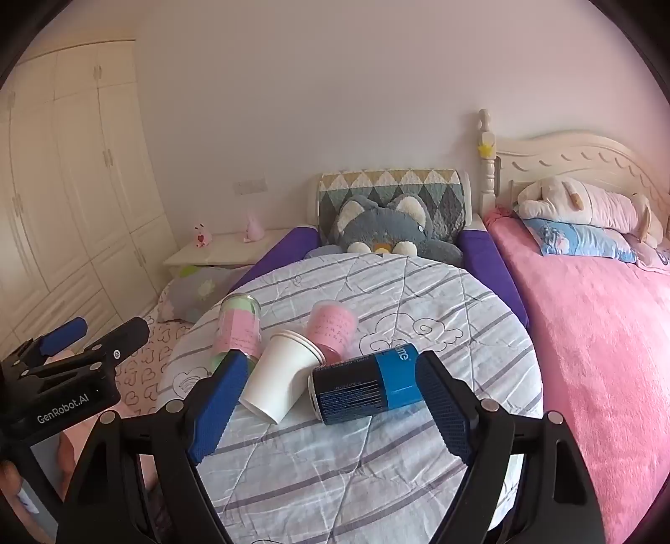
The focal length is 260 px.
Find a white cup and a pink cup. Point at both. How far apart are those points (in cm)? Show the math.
White cup: at (277, 380), depth ≈ 25.1 cm
Pink cup: at (331, 327), depth ≈ 30.9 cm
Offset across the image ≈ 7.3 cm
Depth offset = 30.9 − 25.1 = 5.8 cm
Distance = √(offset across the image² + depth offset²) = √(7.3² + 5.8²) = 9.3 cm
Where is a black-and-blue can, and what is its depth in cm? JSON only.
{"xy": [371, 384], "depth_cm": 22.6}
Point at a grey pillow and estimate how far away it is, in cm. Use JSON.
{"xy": [199, 288], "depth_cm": 117.4}
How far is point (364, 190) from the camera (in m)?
1.083
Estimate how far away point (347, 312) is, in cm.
33.2
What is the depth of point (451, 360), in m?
0.287
